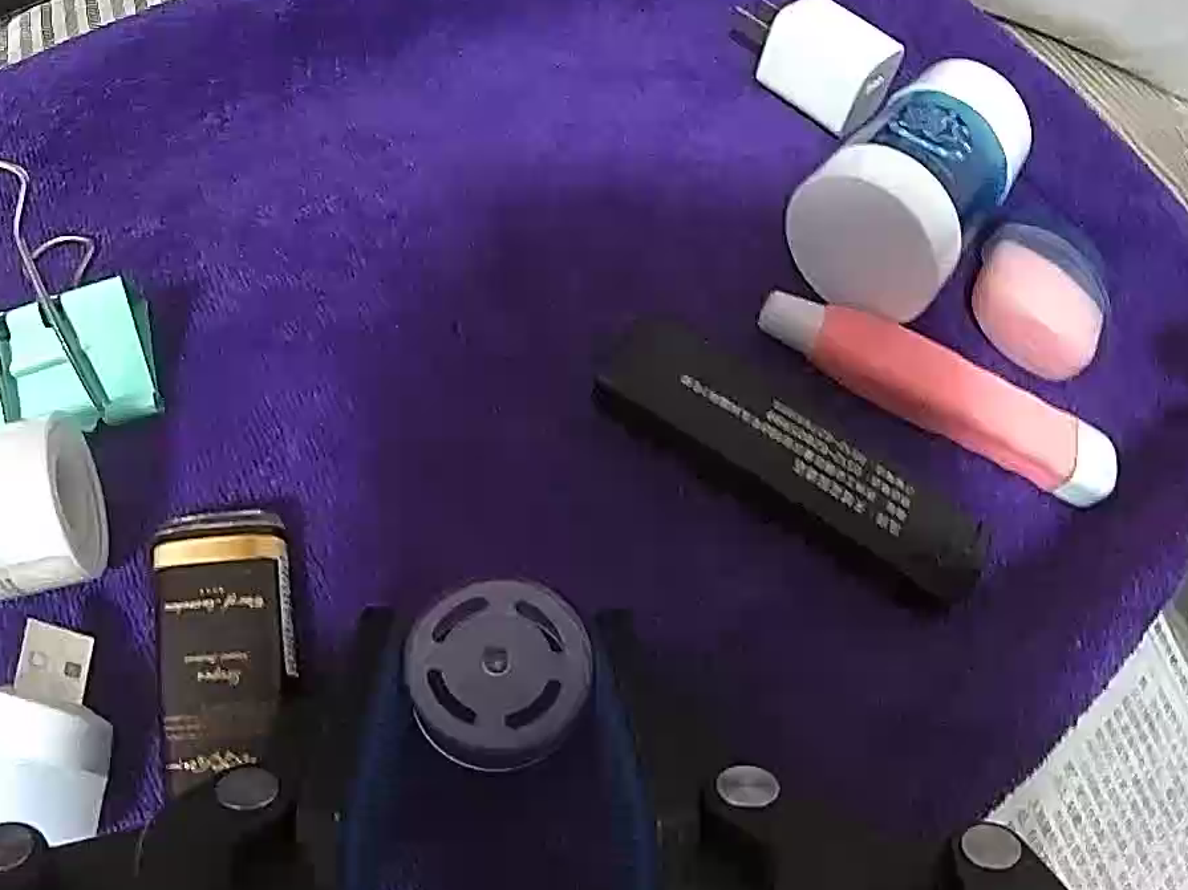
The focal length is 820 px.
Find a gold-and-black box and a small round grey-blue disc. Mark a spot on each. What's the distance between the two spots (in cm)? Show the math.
Gold-and-black box: at (222, 634), depth ≈ 11.6 cm
Small round grey-blue disc: at (497, 683), depth ≈ 10.9 cm
Offset across the image ≈ 4.2 cm
Depth offset = 11.6 - 10.9 = 0.7 cm
Distance = √(offset across the image² + depth offset²) = √(4.2² + 0.7²) = 4.3 cm
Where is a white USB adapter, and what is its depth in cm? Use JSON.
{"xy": [36, 747], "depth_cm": 9.6}
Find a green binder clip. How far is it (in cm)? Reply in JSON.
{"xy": [49, 362], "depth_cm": 13.1}
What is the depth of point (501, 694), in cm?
10.9
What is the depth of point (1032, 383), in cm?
15.9
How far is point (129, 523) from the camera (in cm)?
13.3
